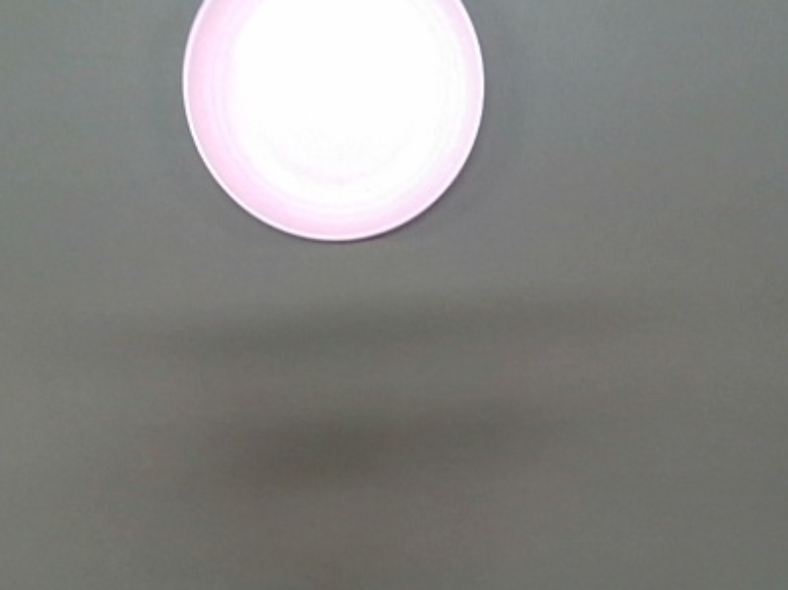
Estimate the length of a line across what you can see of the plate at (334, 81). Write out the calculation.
True size ≈ 20.1 cm
Opposite edges: (184, 82), (482, 82)
Apparent size = 482 - 184 = 298 px
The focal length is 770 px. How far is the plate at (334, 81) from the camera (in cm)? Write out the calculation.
Distance = focal length · true size / apparent size = 770 · 20.1 / 298 = 51.9 cm
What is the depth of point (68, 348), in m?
0.573
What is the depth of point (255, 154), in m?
0.532
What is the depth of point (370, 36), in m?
0.512
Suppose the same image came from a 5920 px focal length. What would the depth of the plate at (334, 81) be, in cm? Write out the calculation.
Distance = focal length · true size / apparent size = 5920 · 20.1 / 298 = 399.3 cm
